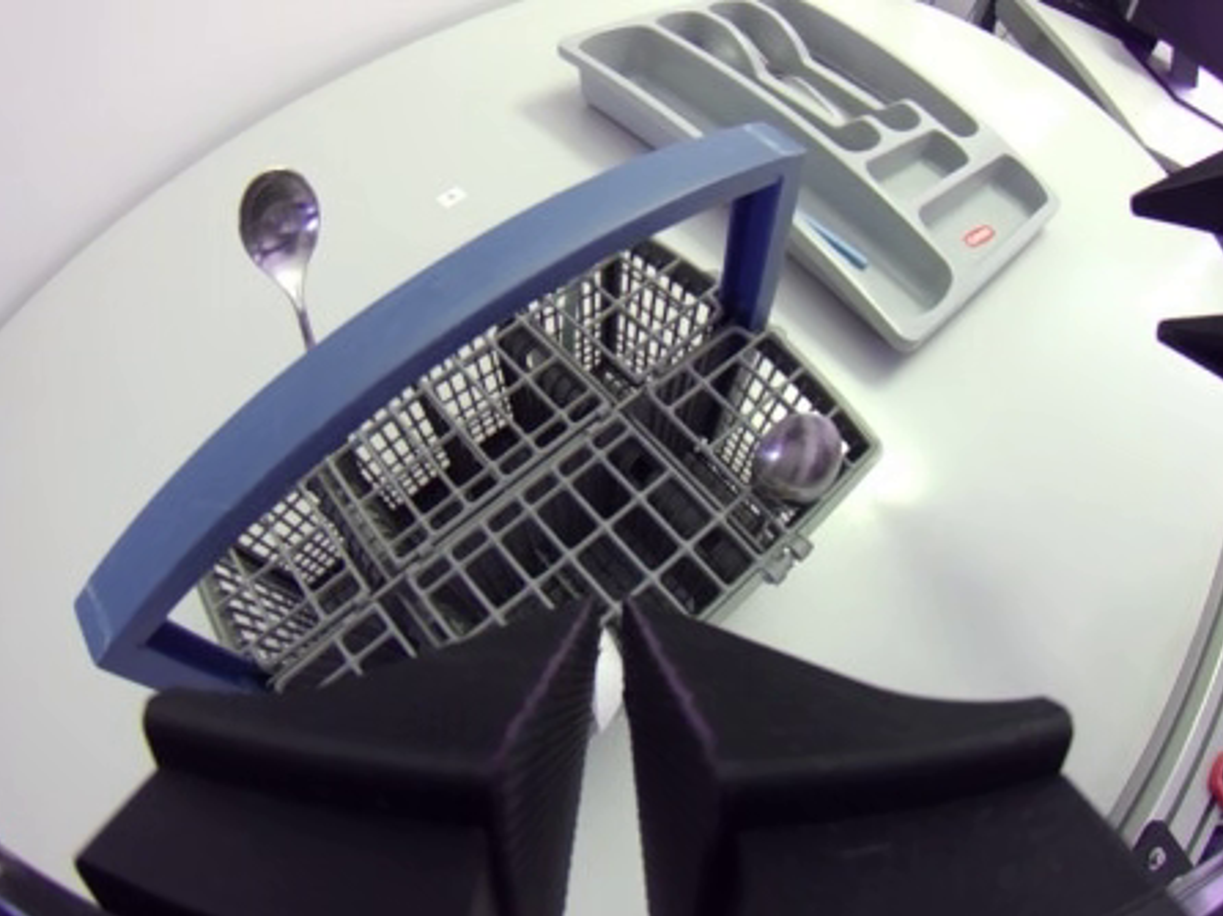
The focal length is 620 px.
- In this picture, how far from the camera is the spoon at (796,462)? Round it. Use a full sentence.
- The distance between the lens and the spoon at (796,462) is 18 cm.
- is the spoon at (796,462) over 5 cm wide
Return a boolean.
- False
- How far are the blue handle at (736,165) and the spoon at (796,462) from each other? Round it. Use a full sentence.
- Going straight from the blue handle at (736,165) to the spoon at (796,462) covers 9 cm.
